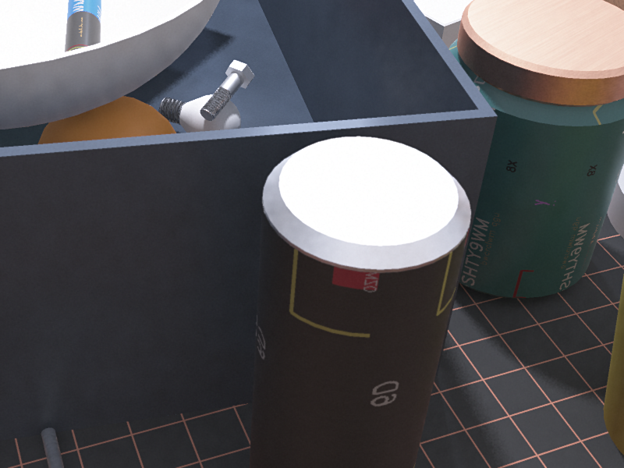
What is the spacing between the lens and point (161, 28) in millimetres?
325

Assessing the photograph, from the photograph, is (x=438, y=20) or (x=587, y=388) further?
(x=438, y=20)

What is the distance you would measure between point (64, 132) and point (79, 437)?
11.7cm

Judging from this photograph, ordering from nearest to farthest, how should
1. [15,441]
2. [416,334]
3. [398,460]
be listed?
[416,334] → [398,460] → [15,441]

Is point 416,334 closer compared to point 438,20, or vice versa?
point 416,334

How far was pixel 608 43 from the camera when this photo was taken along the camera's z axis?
355 mm

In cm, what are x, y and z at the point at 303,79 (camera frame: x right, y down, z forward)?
(-0.4, -8.4, 51.1)

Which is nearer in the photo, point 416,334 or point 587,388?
point 416,334

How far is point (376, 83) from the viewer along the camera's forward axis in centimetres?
39.3

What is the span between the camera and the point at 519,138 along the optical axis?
1.157ft

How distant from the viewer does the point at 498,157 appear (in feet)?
1.186

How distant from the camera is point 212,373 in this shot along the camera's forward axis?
0.338m

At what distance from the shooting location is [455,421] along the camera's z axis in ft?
1.162

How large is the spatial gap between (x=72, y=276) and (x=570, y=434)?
7.52 inches

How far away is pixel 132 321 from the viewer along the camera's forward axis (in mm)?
312

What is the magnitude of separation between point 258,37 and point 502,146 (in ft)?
0.814

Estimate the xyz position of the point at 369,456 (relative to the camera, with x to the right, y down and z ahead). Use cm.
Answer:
(1.6, 6.3, 26.6)

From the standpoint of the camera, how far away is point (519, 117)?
0.348 m

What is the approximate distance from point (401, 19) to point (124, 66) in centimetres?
10.5

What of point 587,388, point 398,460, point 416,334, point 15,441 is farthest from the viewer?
point 587,388

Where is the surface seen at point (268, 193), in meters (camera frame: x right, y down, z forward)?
(-0.011, -0.010, 0.237)

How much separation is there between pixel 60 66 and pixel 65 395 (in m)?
0.112
